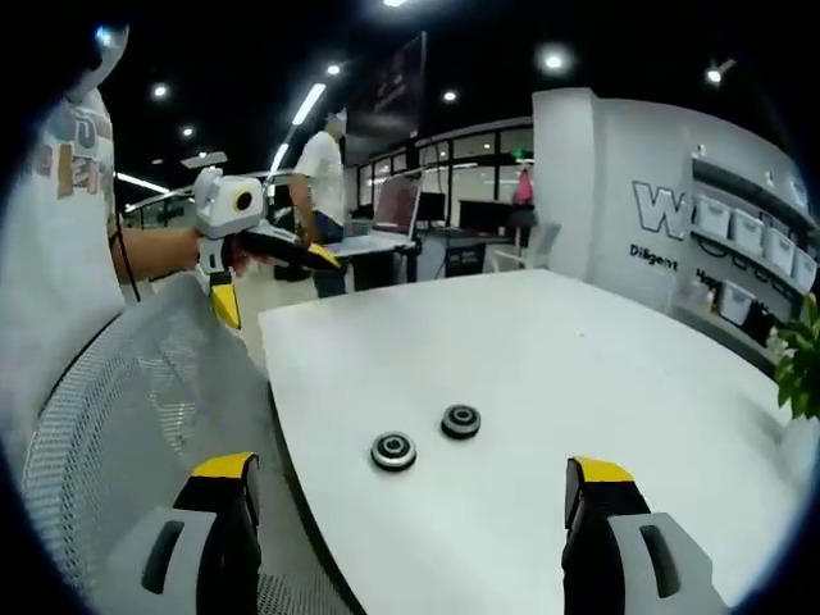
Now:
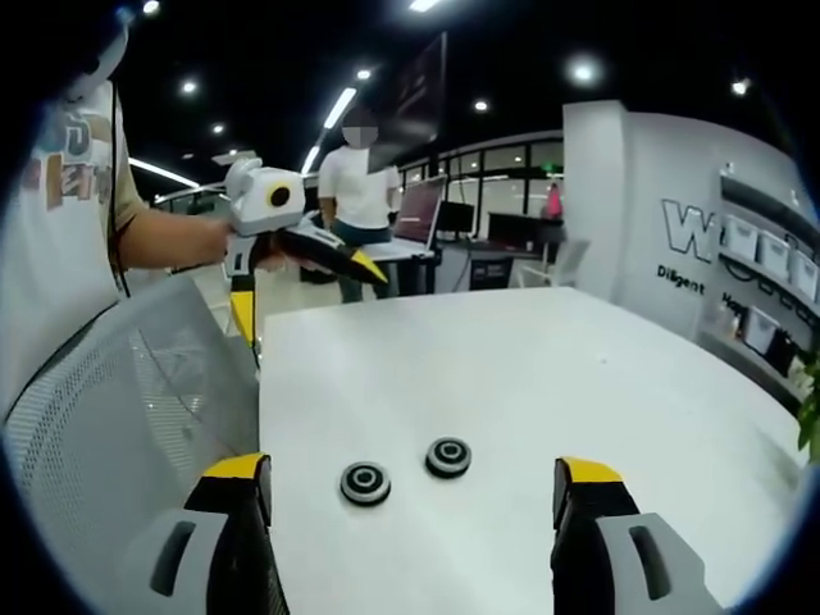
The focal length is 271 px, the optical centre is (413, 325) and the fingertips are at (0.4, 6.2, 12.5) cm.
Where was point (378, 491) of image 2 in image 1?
[406, 457]
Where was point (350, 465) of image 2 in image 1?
[379, 435]
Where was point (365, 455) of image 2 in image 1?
[388, 427]
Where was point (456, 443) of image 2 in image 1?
[467, 409]
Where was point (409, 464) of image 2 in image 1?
[427, 429]
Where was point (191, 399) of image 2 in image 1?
[208, 397]
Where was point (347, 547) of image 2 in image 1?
[380, 514]
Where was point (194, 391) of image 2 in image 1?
[210, 389]
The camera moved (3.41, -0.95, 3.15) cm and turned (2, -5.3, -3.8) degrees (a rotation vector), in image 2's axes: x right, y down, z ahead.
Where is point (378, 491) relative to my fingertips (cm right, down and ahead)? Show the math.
Match in image 1: (406, 457)
Lens distortion: too large to triangulate
Depth by eye ≈ 19.1 cm
Right of the camera ≈ -2.8 cm
Down from the camera ≈ 13.6 cm
From the fingertips = (right, down, depth) − fingertips = (-2.8, 13.6, 19.1) − (0.4, 6.2, 12.5) = (-3.2, 7.4, 6.6) cm
Between the fingers? no
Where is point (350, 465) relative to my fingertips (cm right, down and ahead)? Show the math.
Match in image 1: (379, 435)
Lens distortion: too large to triangulate
Depth by eye ≈ 21.4 cm
Right of the camera ≈ -5.6 cm
Down from the camera ≈ 12.5 cm
From the fingertips = (right, down, depth) − fingertips = (-5.6, 12.5, 21.4) − (0.4, 6.2, 12.5) = (-6.0, 6.3, 8.9) cm
Between the fingers? no
